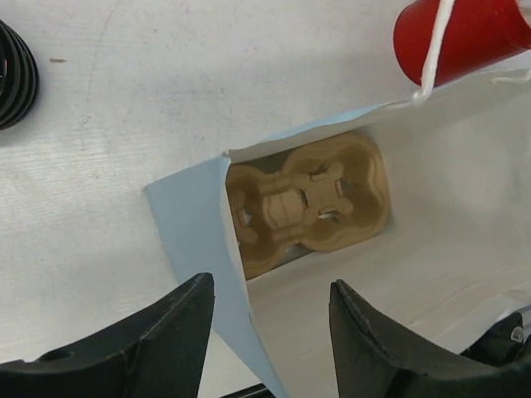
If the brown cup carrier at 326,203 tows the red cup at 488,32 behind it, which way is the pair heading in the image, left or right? Left.
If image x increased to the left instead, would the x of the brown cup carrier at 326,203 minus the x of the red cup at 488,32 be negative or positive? Positive.
